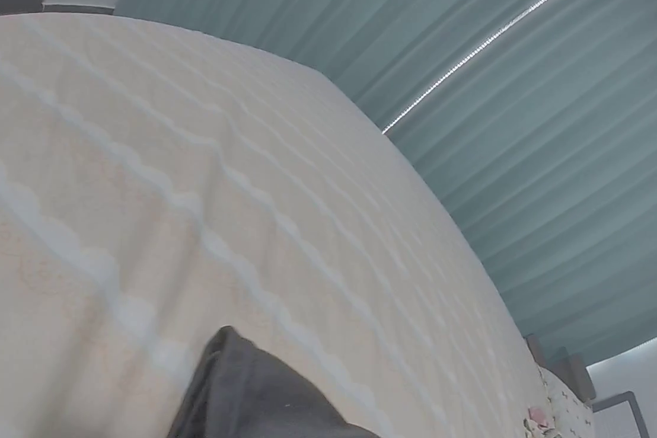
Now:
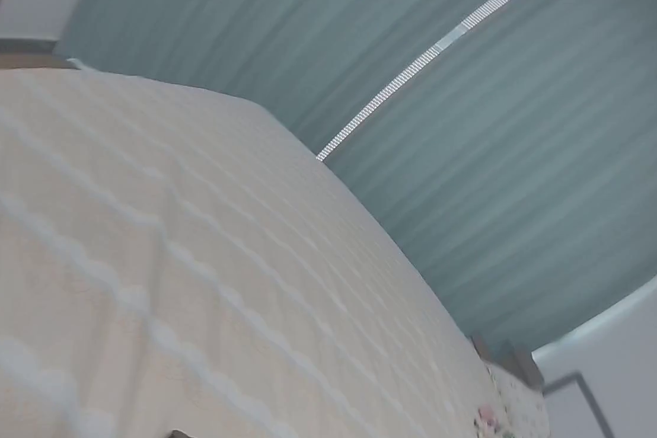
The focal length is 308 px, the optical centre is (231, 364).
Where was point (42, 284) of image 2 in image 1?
[94, 178]
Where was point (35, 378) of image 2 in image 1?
[74, 256]
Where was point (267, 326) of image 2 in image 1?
[324, 261]
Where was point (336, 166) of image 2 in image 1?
[398, 141]
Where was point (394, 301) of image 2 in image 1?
[453, 277]
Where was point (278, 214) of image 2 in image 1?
[339, 167]
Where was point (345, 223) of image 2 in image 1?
[406, 194]
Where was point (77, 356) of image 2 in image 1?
[121, 244]
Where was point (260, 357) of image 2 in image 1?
[314, 287]
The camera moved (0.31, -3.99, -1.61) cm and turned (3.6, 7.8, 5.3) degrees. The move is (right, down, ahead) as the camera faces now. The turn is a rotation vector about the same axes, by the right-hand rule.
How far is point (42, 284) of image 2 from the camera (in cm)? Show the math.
Match in image 1: (94, 178)
Lens distortion: too large to triangulate
Estimated depth ≈ 15.6 cm
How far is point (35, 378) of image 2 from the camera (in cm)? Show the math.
Match in image 1: (74, 256)
Lens distortion: too large to triangulate
Estimated depth ≈ 13.3 cm
